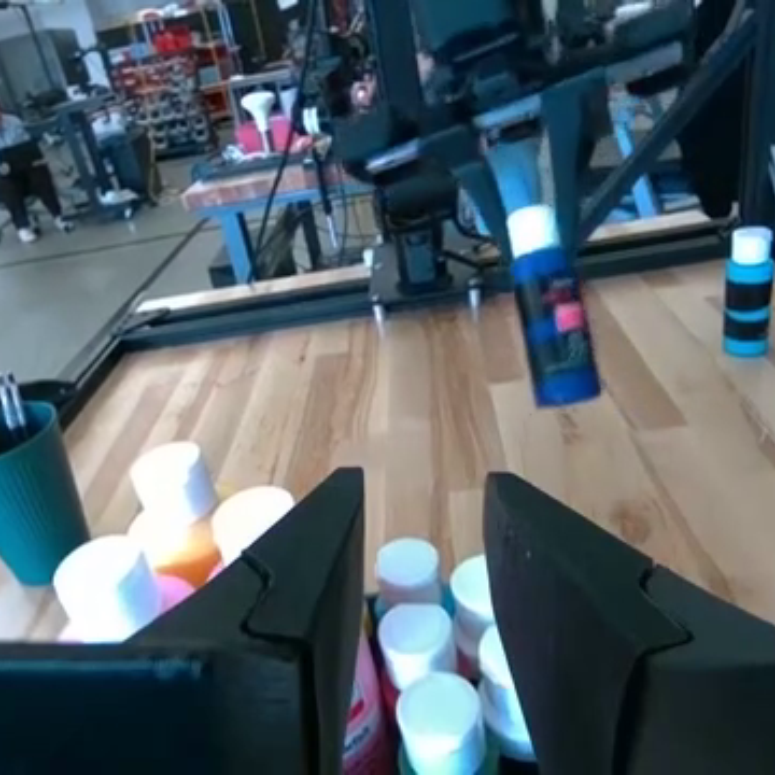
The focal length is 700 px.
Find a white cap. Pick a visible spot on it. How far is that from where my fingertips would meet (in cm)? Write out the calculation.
Where the fingertips would meet: pixel (428, 515), depth ~ 11.0 cm
White cap: pixel (438, 702), depth ~ 21.9 cm
Forward = object depth - fingertip depth = 21.9 - 11.0 = 10.9 cm
Right of the fingertips ~ 1.3 cm
Down from the fingertips ~ 7.9 cm
Distance = sqrt(forward**2 + right**2 + down**2) = sqrt(10.9**2 + 1.3**2 + 7.9**2) = 13.5 cm
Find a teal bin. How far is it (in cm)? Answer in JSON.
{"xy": [11, 491], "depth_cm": 43.2}
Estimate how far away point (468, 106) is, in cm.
35.2
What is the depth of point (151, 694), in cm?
3.5
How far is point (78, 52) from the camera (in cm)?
455.2
